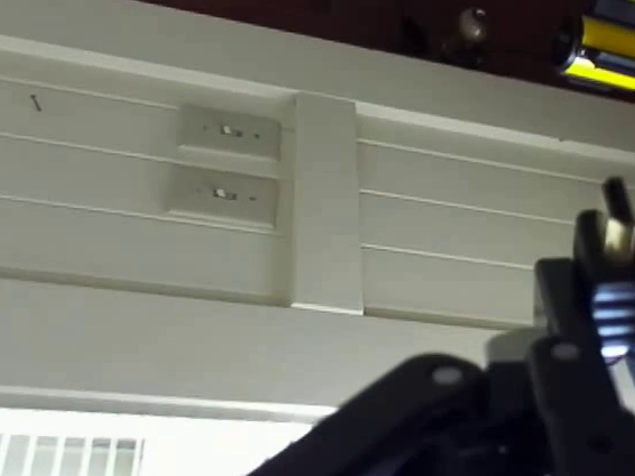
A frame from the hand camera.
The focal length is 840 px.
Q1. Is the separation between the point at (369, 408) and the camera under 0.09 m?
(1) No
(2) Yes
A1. (1)

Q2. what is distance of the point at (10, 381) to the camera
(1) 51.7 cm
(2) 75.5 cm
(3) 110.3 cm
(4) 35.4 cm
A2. (2)

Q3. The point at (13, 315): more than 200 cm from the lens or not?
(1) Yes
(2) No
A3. (2)

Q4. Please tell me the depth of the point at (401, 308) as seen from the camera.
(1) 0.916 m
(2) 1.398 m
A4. (1)

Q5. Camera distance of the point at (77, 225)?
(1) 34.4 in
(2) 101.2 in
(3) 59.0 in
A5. (1)

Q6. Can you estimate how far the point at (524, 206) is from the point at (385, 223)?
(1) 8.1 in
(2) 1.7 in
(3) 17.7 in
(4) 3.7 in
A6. (1)

